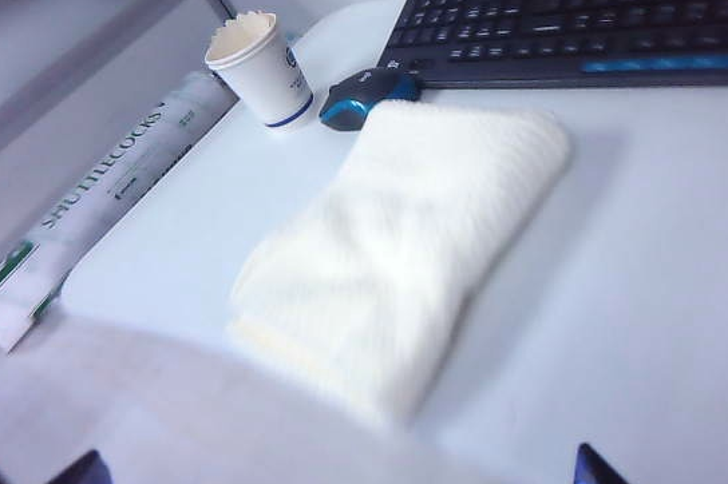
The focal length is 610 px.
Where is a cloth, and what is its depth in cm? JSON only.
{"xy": [349, 296], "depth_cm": 33.0}
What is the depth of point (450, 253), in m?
0.316
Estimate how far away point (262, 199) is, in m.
0.516
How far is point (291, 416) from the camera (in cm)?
40.7
